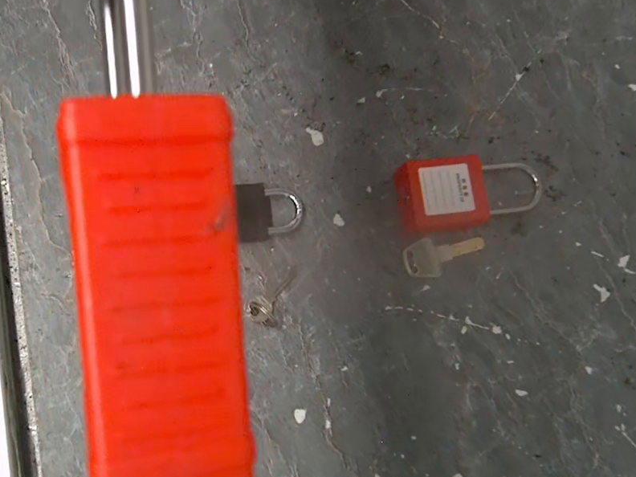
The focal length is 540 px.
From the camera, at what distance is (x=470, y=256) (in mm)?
363

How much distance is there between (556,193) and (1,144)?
0.348 meters

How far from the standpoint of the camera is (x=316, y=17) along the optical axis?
373 millimetres

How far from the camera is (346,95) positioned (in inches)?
14.41

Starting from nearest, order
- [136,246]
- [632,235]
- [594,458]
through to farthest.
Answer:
1. [136,246]
2. [594,458]
3. [632,235]

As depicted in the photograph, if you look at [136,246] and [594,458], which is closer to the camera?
[136,246]

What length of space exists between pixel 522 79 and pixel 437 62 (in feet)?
0.188

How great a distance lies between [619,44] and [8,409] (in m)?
0.447

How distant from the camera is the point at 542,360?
36.0 cm

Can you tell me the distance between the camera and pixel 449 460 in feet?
1.083

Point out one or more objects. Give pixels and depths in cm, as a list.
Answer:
- white label [450, 192]: 34.6 cm

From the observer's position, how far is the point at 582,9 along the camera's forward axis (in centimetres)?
42.6

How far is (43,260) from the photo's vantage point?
290 millimetres

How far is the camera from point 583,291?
37.8cm

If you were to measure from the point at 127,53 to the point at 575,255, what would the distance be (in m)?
0.363

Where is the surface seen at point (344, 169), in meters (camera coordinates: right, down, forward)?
(0.011, -0.039, 0.354)

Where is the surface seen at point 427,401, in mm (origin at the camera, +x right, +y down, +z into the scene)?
(60, 92, 335)

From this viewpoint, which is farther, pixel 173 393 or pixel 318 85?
pixel 318 85
